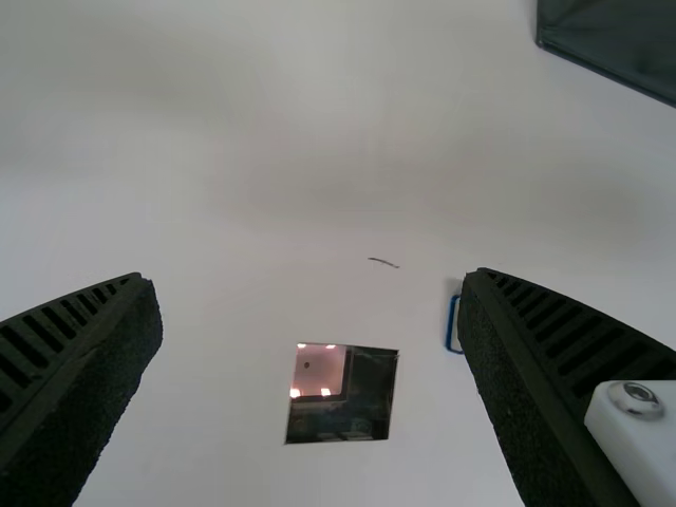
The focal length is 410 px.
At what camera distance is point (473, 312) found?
0.107 meters

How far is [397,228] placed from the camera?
0.275 m

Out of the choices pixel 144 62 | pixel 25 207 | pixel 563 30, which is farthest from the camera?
pixel 563 30

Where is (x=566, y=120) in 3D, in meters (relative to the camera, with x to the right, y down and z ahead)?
(0.190, -0.105, 0.339)

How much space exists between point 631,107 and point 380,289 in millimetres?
302

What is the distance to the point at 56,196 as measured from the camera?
20.1 cm

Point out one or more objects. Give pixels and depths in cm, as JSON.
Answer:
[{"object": "scanner", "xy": [343, 393], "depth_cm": 25.8}]

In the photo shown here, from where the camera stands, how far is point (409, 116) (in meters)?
0.281

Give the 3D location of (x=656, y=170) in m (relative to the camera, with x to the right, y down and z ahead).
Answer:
(0.299, -0.071, 0.382)

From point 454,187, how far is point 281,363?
169 millimetres

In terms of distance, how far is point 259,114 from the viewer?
241mm

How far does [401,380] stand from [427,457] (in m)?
0.059

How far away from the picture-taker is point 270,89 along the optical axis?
0.244 metres

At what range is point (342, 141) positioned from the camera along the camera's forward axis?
10.28 inches

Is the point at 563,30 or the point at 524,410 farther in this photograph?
the point at 563,30

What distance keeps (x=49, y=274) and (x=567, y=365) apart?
0.728 ft

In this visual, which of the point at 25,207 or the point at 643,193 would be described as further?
the point at 643,193

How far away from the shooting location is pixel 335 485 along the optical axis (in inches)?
10.02
